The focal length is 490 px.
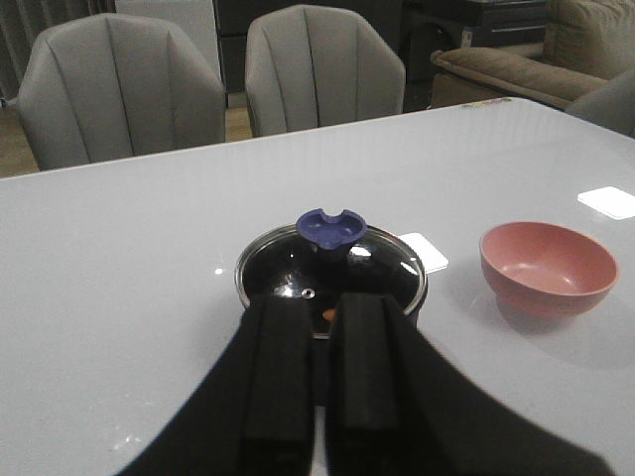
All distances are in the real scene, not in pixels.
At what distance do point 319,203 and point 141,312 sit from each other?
299 mm

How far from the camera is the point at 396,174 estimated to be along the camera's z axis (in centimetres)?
80.0

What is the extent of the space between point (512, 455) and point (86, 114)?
1.26m

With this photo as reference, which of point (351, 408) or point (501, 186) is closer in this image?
point (351, 408)

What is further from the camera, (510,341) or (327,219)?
(510,341)

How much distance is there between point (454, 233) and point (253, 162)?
14.63 inches

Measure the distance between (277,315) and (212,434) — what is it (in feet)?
0.12

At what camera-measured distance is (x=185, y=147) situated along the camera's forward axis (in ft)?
4.16

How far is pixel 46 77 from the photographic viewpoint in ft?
3.53

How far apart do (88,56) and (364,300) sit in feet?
4.06

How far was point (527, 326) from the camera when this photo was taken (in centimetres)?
49.2

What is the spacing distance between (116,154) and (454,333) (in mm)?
1024

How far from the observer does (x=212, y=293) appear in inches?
21.29

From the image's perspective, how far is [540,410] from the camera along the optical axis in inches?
16.20

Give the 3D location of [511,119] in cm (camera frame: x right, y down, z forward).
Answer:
(39.8, -19.9, 101.1)

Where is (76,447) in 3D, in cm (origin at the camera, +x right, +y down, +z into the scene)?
(-19.0, 18.2, 38.5)

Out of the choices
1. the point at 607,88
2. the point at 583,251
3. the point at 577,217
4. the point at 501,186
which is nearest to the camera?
the point at 583,251

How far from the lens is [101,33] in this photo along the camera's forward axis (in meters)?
1.17

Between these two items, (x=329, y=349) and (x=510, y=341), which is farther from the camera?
(x=510, y=341)

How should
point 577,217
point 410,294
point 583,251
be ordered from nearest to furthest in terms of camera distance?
point 410,294 < point 583,251 < point 577,217

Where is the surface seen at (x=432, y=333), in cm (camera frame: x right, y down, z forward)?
(11.3, 11.7, 48.3)

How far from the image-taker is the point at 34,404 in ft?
1.38

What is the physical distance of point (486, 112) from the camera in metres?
1.05
